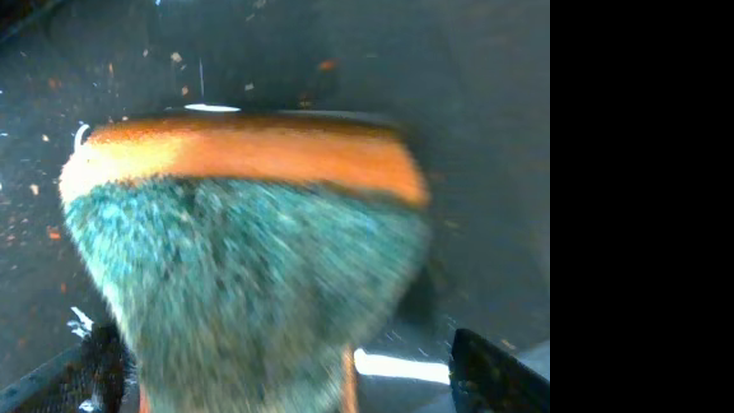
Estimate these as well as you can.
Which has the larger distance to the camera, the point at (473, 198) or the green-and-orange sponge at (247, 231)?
The point at (473, 198).
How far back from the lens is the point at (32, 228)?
88 millimeters.
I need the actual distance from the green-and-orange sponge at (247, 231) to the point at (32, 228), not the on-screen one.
49 millimeters.
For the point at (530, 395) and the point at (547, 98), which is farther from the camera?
The point at (547, 98).
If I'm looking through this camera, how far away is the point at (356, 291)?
79 millimeters.
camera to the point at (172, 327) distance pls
78 millimeters.
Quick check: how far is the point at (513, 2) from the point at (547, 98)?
22 millimeters.
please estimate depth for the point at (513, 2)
80 millimeters.
